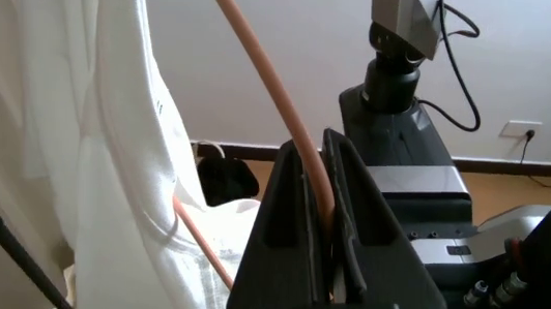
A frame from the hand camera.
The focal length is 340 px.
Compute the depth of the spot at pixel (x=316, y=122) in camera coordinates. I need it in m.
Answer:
1.643 meters
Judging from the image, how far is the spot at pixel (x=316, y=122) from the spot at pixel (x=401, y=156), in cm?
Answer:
116.3 centimeters
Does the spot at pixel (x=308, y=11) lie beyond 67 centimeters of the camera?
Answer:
Yes
